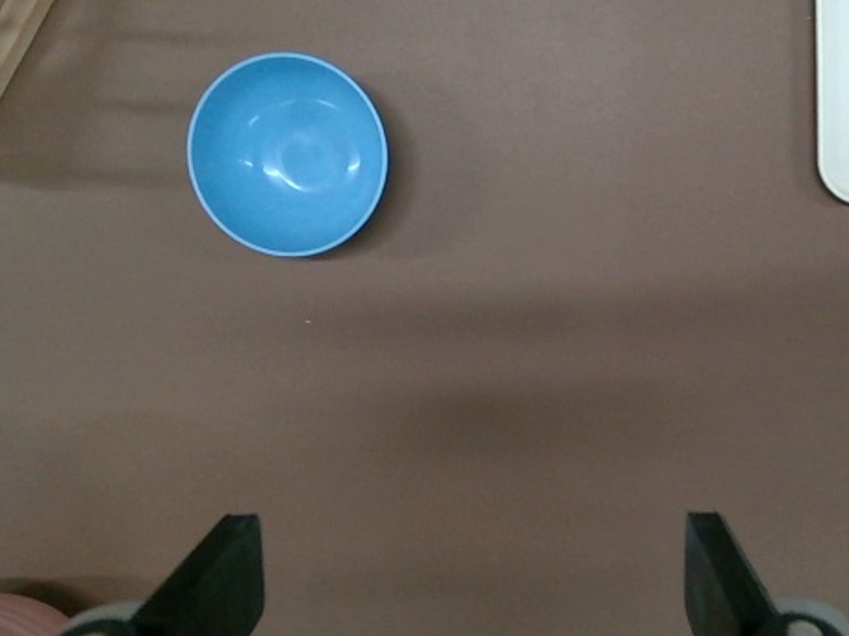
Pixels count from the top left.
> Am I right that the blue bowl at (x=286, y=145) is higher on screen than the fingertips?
Yes.
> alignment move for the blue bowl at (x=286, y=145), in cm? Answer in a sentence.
Translate 15.8 centimetres left and 11.0 centimetres up.
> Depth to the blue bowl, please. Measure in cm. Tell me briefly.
About 51.2 centimetres.
